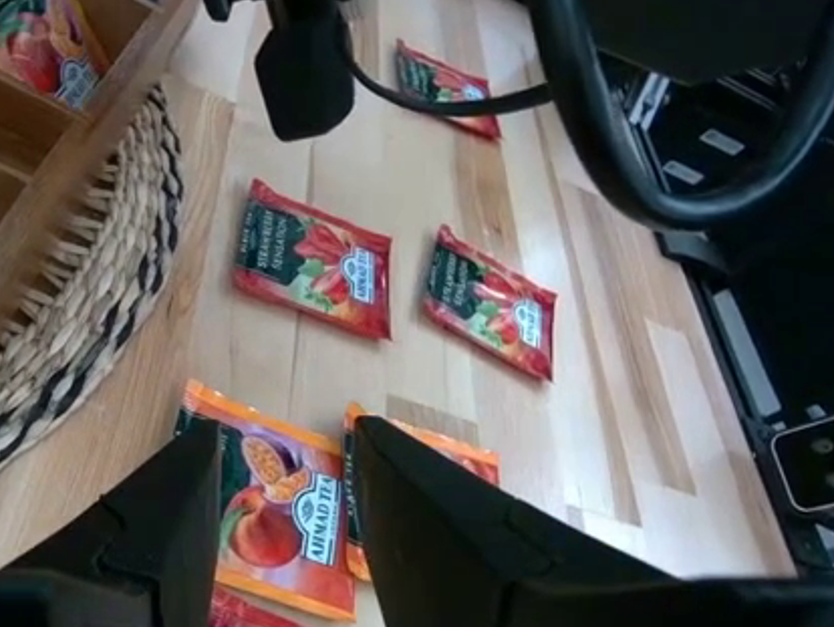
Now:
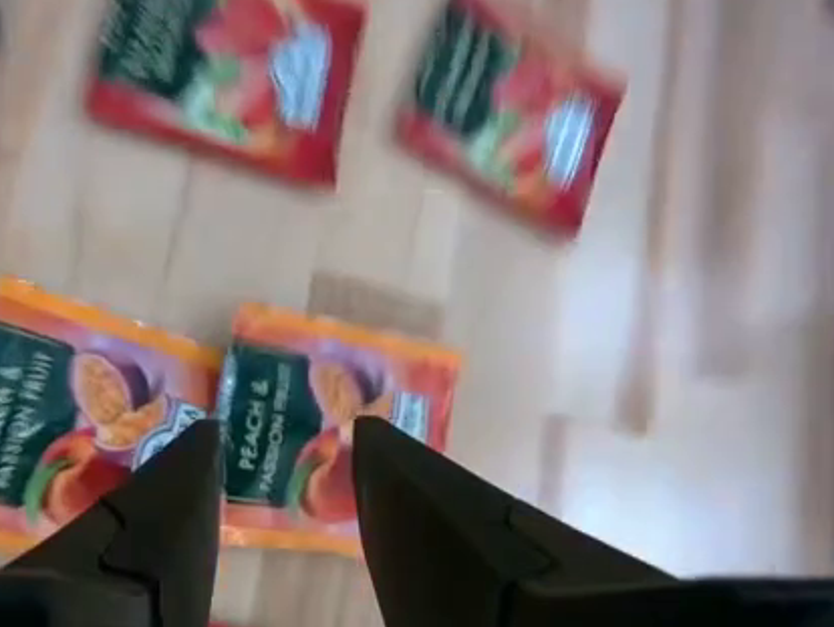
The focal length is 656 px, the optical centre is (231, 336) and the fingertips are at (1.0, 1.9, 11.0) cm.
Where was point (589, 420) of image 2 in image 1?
[596, 512]
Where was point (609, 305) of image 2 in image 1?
[586, 432]
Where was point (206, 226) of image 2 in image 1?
[314, 362]
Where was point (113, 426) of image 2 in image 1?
[275, 485]
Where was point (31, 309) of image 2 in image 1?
[209, 404]
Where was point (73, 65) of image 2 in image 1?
[219, 261]
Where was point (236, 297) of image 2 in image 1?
[341, 407]
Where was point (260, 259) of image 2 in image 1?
[351, 385]
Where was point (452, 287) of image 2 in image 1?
[478, 412]
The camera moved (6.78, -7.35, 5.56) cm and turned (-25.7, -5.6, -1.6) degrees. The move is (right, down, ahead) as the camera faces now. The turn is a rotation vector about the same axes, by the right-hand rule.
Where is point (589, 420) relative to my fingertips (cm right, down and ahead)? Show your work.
Same point in image 1: (596, 512)
Lens distortion: small
Without the rotation = (596, 512) rotated by (25.7, 5.6, 1.6) degrees = (675, 225)
Parallax in y = 225 − 420 = -195 px
Pixels from centre = 225 − 336 = -111 px
Depth = (focal length × move down − pixels from centre × move ahead) ÷ parallax = (656 × (-7.35) − (-111) × 5.56) ÷ (-195) = (-4821.6 − (-617.16)) ÷ (-195) = -4204.44 ÷ (-195) = 21.6 cm
Right of the camera ≈ 12.0 cm
Down from the camera ≈ 2.8 cm
Offset = (right, down, depth) − fingertips = (12.0, 2.8, 21.6) − (1.0, 1.9, 11.0) = (11.0, 0.9, 10.6) cm
Would closing now pinch that exact spot? no
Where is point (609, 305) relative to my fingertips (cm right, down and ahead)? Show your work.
Same point in image 1: (586, 432)
Lens distortion: small
Without the rotation = (586, 432) rotated by (25.7, 5.6, 1.6) degrees = (690, 139)
Parallax in y = 139 − 305 = -166 px
Pixels from centre = 139 − 336 = -197 px
Depth = (focal length × move down − pixels from centre × move ahead) ÷ parallax = (656 × (-7.35) − (-197) × 5.56) ÷ (-166) = (-4821.6 − (-1095.32)) ÷ (-166) = -3726.28 ÷ (-166) = 22.4 cm
Right of the camera ≈ 13.1 cm
Down from the camera ≈ -1.1 cm
Offset = (right, down, depth) − fingertips = (13.1, -1.1, 22.4) − (1.0, 1.9, 11.0) = (12.1, -3.0, 11.4) cm
Would closing now pinch that exact spot? no
